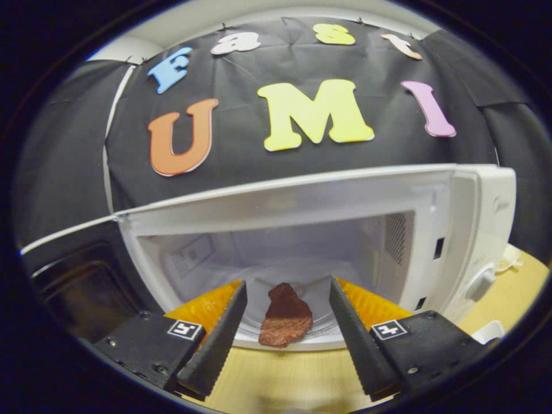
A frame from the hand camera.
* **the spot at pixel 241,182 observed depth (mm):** 559
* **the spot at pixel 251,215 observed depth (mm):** 120
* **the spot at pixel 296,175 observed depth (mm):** 539
